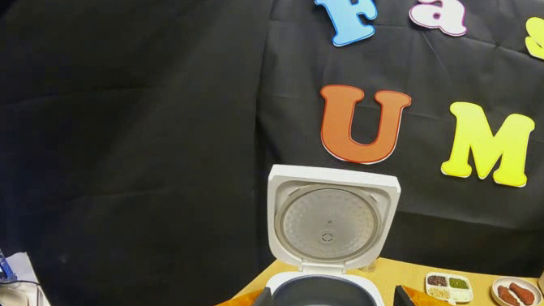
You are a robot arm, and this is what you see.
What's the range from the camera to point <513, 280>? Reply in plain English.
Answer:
Measured from the camera, point <513, 280> is 45.6 cm away.
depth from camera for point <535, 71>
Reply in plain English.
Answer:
In camera coordinates, point <535, 71> has a depth of 52.6 cm.
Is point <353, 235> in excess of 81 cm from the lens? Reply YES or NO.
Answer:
NO
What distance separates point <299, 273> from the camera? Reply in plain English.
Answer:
The camera sees point <299, 273> at a depth of 50.2 cm.
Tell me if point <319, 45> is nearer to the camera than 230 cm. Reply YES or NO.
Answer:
YES
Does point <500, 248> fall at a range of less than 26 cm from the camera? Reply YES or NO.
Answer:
NO
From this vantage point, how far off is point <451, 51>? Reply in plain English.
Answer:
From where the picture was taken, point <451, 51> is about 71.3 cm away.
